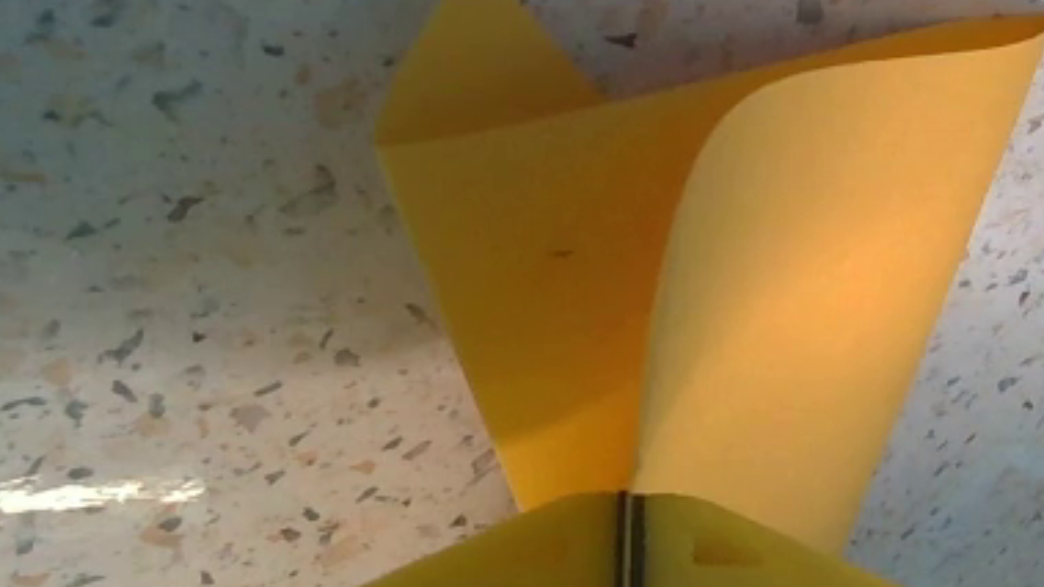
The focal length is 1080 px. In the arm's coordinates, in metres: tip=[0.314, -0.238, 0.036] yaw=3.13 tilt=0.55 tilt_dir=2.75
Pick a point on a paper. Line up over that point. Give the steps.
Paper: at (687, 276)
Going straight down, the gripper lands at: (521, 374)
Offset right in the picture ≈ 0.019 m
Offset up in the picture ≈ 0.006 m
Picture right, in the arm's axes = (cos(yaw), sin(yaw)) = (cos(3.13), sin(3.13)) = (-1.000, 0.012)
Picture up, in the arm's axes = (-sin(yaw), cos(yaw)) = (-0.012, -1.000)
Move = offset right × picture right + offset up × picture up = 0.019 × (-1.000, 0.012) + 0.006 × (-0.012, -1.000) = (-0.019, -0.006) m
New position = tip + move = (0.314, -0.238) + (-0.019, -0.006) = (0.295, -0.244) m
Distance to move = √((-0.019)² + (-0.006)²) = 0.01992 m
Lined up already (within 0.02 m)? 0.01992 < 0.02, so yes
